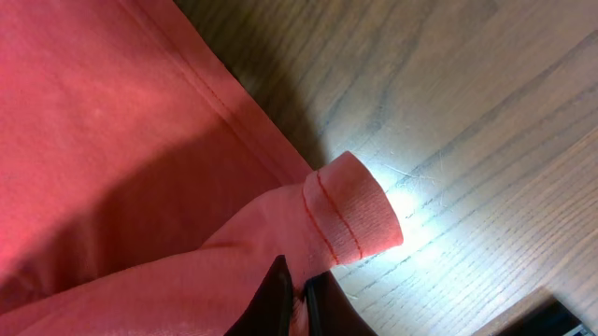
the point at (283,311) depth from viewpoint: 6.3 centimetres
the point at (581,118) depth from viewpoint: 17.0 centimetres
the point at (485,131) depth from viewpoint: 16.9 centimetres
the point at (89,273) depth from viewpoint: 17.9 centimetres
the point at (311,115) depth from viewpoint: 15.8 centimetres
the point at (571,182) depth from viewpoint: 18.7 centimetres
